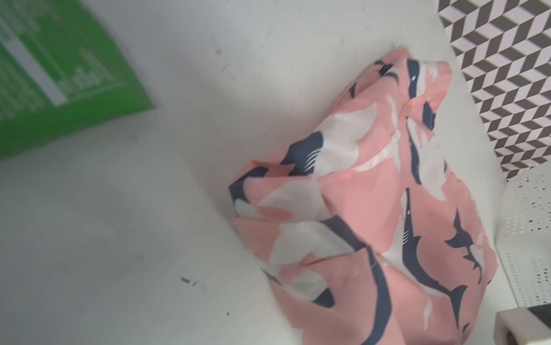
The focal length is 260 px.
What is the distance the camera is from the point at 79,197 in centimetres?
13.3

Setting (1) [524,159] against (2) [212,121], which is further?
(1) [524,159]

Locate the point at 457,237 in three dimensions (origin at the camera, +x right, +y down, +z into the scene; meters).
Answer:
(0.218, 0.072, 0.274)

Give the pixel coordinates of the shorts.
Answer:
(366, 226)

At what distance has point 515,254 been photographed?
385 millimetres

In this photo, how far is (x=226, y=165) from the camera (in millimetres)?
174

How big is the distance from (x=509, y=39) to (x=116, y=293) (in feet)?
1.829

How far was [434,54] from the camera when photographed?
38.6cm

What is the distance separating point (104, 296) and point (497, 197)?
635 mm

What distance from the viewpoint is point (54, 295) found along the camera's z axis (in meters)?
0.122

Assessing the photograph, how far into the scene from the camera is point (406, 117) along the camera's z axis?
27.1cm

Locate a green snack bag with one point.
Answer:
(21, 83)

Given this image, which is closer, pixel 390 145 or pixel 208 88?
pixel 208 88

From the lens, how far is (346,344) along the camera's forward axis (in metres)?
0.132

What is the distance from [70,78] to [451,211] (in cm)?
34.9

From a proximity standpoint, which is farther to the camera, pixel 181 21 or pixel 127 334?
pixel 181 21

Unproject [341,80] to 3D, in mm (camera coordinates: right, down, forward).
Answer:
(65, -81, 250)

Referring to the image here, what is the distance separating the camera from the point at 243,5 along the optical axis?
0.201 m

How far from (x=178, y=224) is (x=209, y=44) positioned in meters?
0.104
